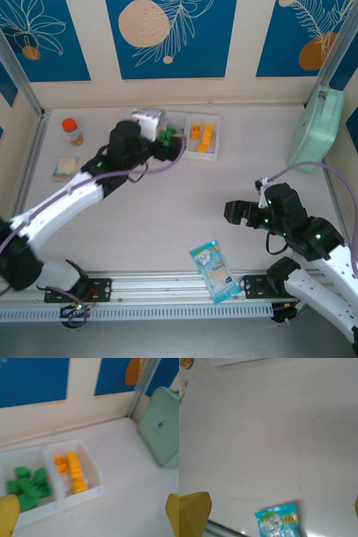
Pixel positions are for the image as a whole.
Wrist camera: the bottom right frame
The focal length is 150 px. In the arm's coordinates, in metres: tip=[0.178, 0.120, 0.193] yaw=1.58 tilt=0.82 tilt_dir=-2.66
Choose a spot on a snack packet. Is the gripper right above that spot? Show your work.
Snack packet: at (276, 522)
Where the gripper would land: (329, 490)
Error right in the image ~ -0.096 m
Error up in the image ~ -0.059 m
Image right, in the arm's axes = (cos(yaw), sin(yaw)) = (cos(1.58), sin(1.58)) = (-0.009, 1.000)
Image up, in the arm's axes = (-sin(yaw), cos(yaw)) = (-1.000, -0.009)
Move = error right * image right + error up * image up = -0.096 * (-0.009, 1.000) + (-0.059) * (-1.000, -0.009) = (0.060, -0.095) m
Target = tip + move = (0.178, 0.120) + (0.060, -0.095) = (0.238, 0.025) m
Length of the move = sqrt(0.060**2 + (-0.095)**2) = 0.112 m
Lined up (within 0.02 m)? 0.112 >= 0.02, so no
